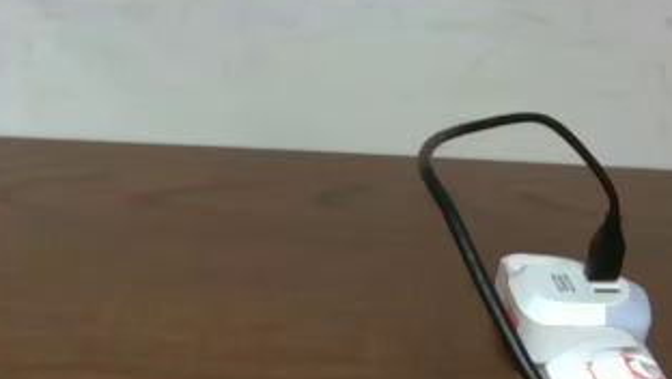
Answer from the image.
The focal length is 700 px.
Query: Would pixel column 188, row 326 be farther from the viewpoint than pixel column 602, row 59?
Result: no
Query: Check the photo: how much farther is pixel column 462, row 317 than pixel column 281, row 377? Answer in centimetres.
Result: about 5.3 cm
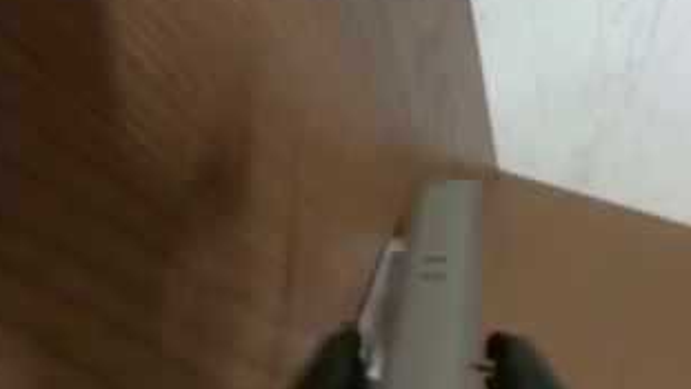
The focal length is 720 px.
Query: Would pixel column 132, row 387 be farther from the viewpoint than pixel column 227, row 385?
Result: no
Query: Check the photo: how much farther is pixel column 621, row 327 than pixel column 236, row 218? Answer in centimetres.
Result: about 57.5 cm
